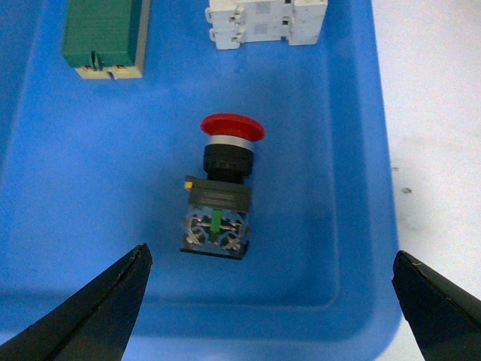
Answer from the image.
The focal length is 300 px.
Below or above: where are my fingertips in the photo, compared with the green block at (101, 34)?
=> below
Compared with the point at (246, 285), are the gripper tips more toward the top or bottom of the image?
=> top
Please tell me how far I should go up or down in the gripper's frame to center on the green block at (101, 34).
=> 5.8 cm up
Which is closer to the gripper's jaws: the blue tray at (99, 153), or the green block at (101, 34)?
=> blue tray
